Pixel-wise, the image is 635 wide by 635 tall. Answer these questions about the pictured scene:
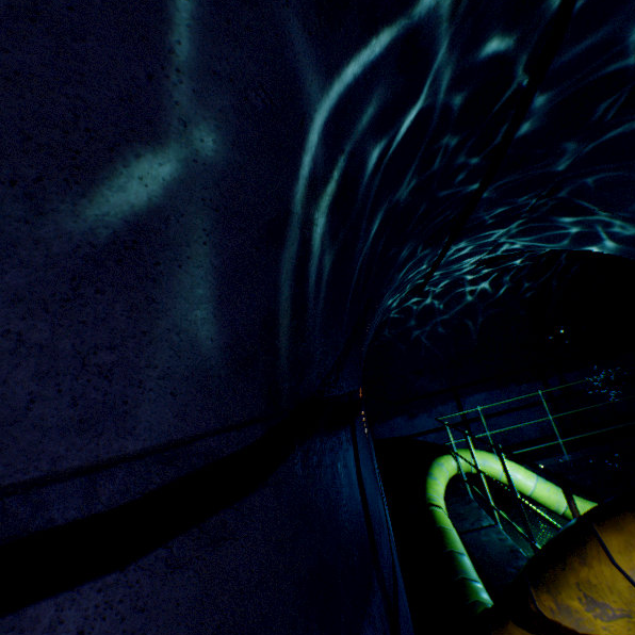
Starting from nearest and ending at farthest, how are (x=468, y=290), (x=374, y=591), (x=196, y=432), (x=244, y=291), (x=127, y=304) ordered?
(x=127, y=304) < (x=196, y=432) < (x=244, y=291) < (x=374, y=591) < (x=468, y=290)

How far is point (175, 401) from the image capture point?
0.89m

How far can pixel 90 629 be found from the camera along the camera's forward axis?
28.4 inches

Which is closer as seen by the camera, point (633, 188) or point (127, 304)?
point (127, 304)

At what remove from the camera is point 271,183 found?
1.04 metres

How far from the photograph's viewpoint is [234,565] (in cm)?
93

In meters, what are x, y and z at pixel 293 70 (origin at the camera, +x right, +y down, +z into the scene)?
(-0.07, -0.72, 0.97)

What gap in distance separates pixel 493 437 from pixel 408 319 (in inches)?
136

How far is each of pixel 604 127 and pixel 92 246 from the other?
13.3 ft

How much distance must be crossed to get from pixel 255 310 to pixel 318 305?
0.38 m

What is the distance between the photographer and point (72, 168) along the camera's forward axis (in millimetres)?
700

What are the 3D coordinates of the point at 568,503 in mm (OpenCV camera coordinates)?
(1850, 1369, 2568)

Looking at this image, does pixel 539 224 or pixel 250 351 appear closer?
pixel 250 351

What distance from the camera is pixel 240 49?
2.79ft

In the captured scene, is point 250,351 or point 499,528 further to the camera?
point 499,528

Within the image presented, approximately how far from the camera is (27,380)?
70cm

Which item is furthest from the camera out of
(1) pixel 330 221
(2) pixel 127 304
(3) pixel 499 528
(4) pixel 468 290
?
(4) pixel 468 290

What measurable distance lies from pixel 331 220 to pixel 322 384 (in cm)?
69

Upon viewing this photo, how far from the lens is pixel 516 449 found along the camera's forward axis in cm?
790

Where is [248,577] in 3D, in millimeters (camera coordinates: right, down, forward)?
(-189, 712, 951)

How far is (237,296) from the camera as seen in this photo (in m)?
1.01

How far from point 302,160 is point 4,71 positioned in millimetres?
731

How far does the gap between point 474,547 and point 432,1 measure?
210 inches
